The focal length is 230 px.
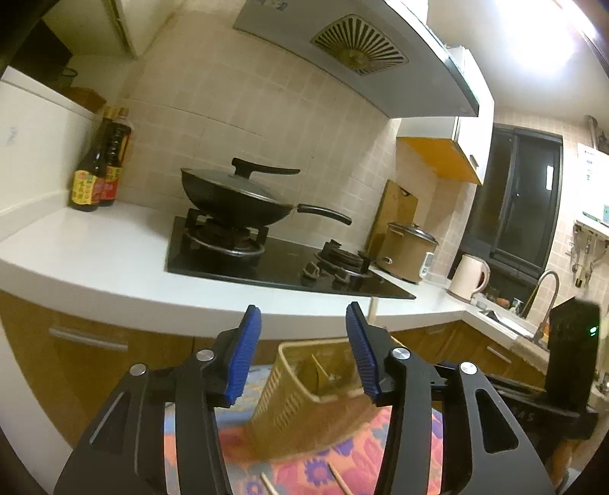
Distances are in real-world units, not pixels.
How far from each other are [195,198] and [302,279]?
306 millimetres

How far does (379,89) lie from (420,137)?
0.325 m

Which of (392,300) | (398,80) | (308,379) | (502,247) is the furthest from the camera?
(502,247)

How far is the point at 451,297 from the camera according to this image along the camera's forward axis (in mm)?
1018

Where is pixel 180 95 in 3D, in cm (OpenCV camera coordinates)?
(-42.8, -54.4, 59.0)

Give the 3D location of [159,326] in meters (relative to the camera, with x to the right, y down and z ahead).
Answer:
(-0.193, 0.098, 0.256)

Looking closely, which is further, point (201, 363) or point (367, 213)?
point (367, 213)

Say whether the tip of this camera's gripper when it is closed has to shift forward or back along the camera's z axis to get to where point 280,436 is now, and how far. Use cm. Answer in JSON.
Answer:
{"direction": "forward", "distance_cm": 4.3}

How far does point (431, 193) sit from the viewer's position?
1.398 meters

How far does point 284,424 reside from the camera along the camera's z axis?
0.171 metres

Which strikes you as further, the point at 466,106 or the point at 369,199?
the point at 369,199

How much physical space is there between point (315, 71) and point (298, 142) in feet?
1.129

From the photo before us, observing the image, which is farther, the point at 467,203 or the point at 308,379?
the point at 467,203

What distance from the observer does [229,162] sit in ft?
2.539

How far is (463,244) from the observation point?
1.466 meters

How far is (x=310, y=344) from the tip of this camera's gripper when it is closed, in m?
0.112

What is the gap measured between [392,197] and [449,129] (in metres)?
0.497

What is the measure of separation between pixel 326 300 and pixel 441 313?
0.489 meters

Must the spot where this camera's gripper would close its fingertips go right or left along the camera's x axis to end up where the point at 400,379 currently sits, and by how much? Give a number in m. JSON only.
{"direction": "right", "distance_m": 0.034}

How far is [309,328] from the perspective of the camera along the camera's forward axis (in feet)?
1.255

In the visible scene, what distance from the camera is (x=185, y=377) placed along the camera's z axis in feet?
0.213

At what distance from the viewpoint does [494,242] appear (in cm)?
125.4

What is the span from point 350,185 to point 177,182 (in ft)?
2.478

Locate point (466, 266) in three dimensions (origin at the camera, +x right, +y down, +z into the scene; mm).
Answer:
(867, 72, 1035)

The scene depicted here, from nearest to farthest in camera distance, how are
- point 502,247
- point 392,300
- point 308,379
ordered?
1. point 308,379
2. point 392,300
3. point 502,247

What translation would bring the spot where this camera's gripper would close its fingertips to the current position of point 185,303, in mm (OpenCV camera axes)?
(-152, 31, 138)

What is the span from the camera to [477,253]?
135.4 centimetres
